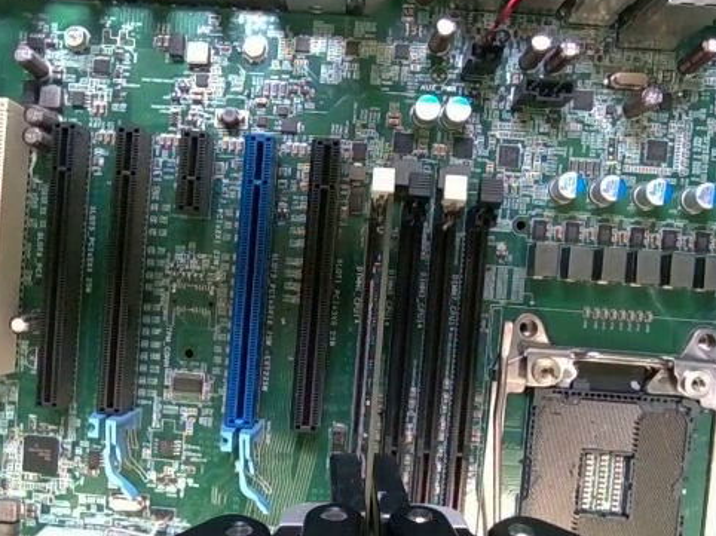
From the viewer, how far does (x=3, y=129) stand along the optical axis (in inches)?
6.76

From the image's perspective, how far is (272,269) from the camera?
0.187m

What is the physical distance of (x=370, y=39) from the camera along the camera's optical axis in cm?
19.2

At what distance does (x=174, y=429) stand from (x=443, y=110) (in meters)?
0.134

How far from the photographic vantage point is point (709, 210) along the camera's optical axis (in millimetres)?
193

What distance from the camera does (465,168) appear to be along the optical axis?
0.187 metres

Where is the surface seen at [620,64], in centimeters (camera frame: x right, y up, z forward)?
(8.3, 6.4, 19.4)

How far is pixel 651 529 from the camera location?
186 millimetres

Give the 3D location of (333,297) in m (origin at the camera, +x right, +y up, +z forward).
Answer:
(-0.008, -0.010, 0.187)

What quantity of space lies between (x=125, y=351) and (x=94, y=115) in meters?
0.078

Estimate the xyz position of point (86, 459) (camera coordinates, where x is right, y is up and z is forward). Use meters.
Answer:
(-0.089, -0.063, 0.183)

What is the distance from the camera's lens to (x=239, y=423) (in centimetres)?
17.5

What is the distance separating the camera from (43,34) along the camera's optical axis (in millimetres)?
188

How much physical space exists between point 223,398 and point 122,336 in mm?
38

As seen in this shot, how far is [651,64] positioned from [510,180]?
58mm

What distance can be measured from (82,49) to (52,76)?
0.51 inches

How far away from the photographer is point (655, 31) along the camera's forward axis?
184mm
